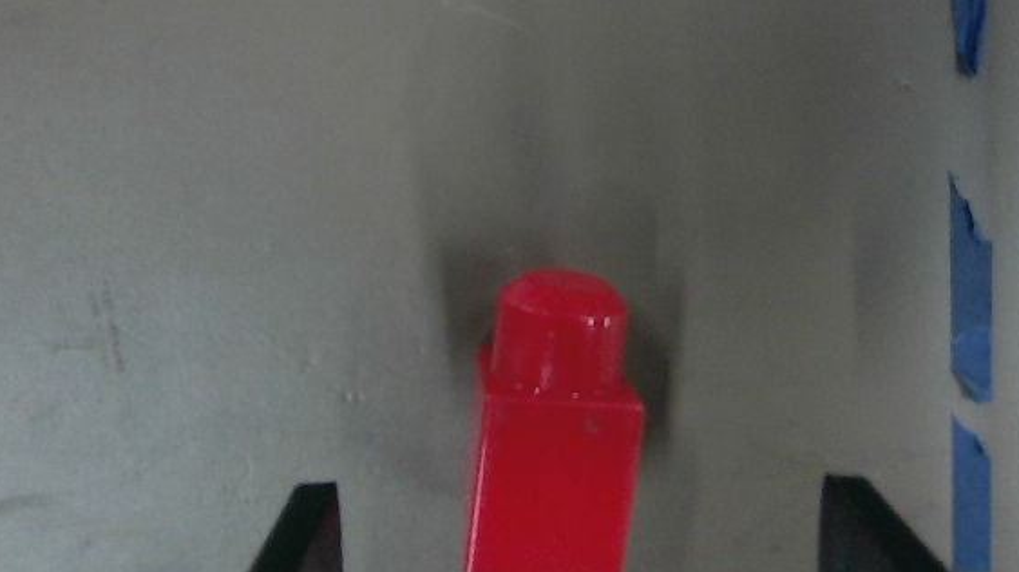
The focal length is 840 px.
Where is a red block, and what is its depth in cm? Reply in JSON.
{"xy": [560, 438], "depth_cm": 15.9}
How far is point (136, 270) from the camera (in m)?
0.18
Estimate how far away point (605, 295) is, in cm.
17.2
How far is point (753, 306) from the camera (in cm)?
19.2
